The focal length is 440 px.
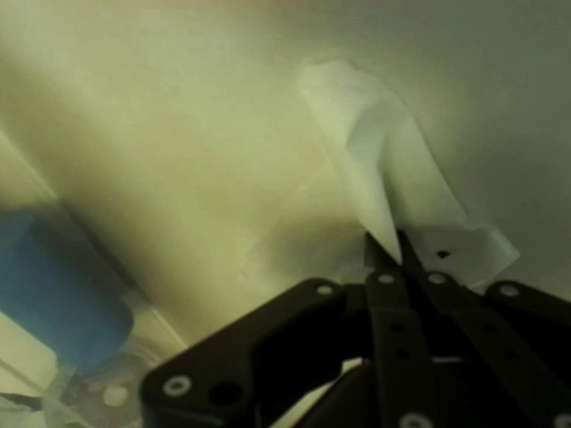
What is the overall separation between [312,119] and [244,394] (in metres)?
0.08

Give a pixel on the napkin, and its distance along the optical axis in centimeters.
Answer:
[353, 113], 12.9 centimeters

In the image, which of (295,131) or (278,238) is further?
(278,238)

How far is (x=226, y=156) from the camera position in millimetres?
149

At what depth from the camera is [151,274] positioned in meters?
0.18

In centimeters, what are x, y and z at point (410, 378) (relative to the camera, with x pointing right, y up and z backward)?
(2.3, -3.0, -7.8)

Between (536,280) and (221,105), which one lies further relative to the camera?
(536,280)

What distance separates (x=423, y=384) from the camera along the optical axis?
3.00 inches

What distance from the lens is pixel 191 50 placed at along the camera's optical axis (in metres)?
0.13

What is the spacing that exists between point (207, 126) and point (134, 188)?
0.04 meters

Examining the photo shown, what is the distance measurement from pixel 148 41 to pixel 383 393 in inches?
4.38

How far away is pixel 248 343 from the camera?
98 millimetres

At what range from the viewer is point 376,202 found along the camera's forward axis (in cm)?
14.2

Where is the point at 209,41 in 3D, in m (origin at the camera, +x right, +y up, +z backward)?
(-0.022, 0.049, -0.126)

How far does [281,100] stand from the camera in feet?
0.44

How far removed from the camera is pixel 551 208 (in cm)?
15.0

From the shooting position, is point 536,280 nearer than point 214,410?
No

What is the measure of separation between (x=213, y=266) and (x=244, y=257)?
0.047 ft
